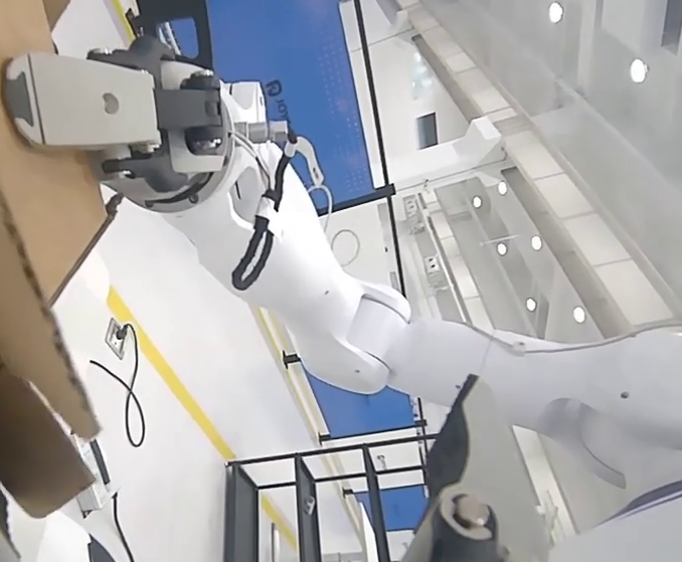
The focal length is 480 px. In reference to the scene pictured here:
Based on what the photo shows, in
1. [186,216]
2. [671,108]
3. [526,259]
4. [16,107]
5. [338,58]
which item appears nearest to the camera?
[16,107]

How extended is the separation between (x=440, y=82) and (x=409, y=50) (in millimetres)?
510

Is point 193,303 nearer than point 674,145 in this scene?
Yes

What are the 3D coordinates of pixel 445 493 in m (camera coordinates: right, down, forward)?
(0.019, 0.038, 0.088)

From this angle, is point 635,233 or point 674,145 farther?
point 635,233

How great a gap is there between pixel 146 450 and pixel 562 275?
5011 mm

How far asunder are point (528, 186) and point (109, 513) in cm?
566.8

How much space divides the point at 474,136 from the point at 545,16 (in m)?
1.221

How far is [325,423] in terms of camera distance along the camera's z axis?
4.561 meters

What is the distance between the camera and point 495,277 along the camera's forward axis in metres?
6.057

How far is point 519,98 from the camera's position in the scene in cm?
613.9

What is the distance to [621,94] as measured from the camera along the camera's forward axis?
5027 millimetres

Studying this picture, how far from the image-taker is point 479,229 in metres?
6.279

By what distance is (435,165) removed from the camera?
6093mm

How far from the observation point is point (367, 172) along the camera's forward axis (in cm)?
342.3

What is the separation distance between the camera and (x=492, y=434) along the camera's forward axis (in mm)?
105

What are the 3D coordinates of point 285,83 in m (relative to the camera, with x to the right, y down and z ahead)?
(-0.330, -1.142, 2.989)

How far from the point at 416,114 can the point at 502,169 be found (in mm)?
1149

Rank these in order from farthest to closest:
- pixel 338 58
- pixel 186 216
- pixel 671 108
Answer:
pixel 671 108
pixel 338 58
pixel 186 216

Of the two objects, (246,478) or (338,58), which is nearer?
(246,478)

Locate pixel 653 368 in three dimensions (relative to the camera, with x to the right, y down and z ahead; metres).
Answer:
(0.258, 0.075, 0.461)

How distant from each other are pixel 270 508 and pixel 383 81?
4.883 m

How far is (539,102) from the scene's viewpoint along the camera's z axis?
19.567ft
